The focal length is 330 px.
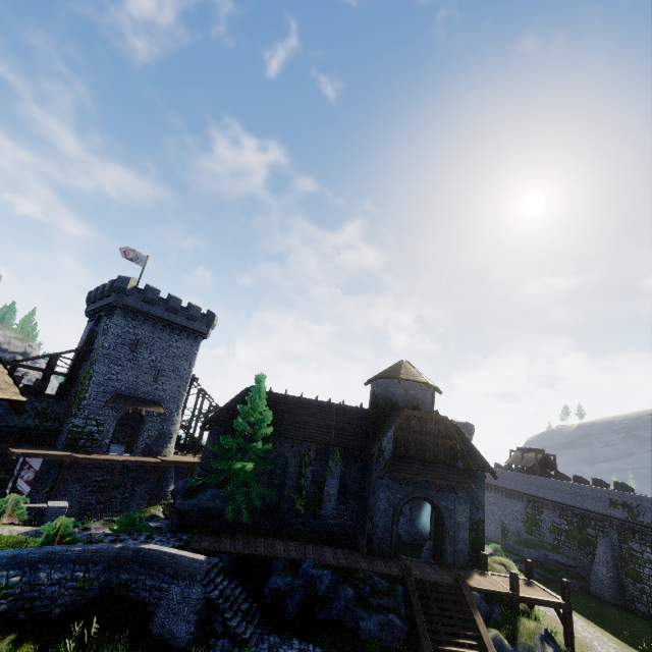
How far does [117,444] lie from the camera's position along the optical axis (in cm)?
3919

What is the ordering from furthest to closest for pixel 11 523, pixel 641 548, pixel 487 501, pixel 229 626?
pixel 487 501, pixel 641 548, pixel 11 523, pixel 229 626

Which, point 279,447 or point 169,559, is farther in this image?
point 279,447

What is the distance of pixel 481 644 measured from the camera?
583 inches

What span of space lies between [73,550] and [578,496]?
4833 centimetres

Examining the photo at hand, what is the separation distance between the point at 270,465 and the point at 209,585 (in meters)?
8.46

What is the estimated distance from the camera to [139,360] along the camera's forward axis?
113ft

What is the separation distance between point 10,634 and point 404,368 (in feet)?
83.9

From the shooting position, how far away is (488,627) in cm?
1620

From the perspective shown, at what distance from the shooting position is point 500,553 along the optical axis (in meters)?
39.4

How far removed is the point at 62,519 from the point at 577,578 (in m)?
47.3

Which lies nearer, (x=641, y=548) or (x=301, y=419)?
(x=301, y=419)

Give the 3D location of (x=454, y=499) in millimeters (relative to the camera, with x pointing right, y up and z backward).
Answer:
(8431, -11364, -21328)

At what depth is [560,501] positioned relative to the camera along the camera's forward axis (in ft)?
133

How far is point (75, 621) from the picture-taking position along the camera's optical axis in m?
11.5

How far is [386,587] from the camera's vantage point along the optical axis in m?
16.3

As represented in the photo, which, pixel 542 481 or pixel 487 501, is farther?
pixel 487 501

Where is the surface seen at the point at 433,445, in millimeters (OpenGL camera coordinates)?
(7356, -8193, -22312)

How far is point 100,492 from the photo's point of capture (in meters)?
30.2

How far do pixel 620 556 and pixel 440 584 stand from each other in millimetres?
29690

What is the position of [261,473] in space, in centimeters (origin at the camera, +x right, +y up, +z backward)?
(-466, -1060, -2347)

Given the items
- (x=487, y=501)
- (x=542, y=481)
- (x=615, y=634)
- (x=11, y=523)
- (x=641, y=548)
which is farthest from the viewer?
(x=487, y=501)

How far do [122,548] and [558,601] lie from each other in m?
22.4
